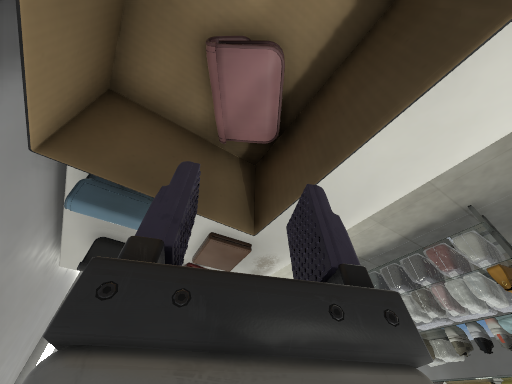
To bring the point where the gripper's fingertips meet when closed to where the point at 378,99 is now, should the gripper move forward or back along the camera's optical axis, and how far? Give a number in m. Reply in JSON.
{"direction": "forward", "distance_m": 0.020}

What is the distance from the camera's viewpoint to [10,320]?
0.43 meters

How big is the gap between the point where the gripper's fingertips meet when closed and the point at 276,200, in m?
0.09

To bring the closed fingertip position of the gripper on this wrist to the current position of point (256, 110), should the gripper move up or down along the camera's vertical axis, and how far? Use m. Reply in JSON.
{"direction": "up", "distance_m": 0.084}

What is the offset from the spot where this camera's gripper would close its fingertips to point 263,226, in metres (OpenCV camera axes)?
(0.012, 0.030, 0.086)

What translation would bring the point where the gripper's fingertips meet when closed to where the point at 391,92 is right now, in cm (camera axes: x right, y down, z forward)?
(9.2, -6.8, 1.3)

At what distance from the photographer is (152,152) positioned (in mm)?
216

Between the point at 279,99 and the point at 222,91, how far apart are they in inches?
2.15

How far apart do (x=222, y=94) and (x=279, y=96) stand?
5.4 centimetres

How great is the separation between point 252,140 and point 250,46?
0.295 feet

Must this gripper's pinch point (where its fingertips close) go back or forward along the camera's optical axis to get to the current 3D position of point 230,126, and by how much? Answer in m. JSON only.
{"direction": "forward", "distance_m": 0.104}

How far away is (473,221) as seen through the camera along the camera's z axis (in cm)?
192.9

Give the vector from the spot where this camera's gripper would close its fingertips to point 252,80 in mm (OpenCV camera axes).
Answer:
(1, -104, 68)

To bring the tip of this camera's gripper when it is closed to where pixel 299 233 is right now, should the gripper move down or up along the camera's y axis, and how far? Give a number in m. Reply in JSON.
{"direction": "down", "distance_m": 0.018}

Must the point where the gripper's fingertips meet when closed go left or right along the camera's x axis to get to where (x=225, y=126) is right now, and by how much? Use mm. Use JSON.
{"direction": "left", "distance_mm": 28}

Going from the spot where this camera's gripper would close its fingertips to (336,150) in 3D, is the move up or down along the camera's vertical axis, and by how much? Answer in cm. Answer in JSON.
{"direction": "up", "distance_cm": 3.5}

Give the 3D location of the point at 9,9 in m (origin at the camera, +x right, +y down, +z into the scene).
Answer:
(-0.165, -0.122, 0.148)

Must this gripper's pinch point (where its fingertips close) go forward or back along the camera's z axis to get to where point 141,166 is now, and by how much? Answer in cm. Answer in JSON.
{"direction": "forward", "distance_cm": 6.8}

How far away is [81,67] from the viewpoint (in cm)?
16.7

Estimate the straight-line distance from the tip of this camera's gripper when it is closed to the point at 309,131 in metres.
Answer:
0.12
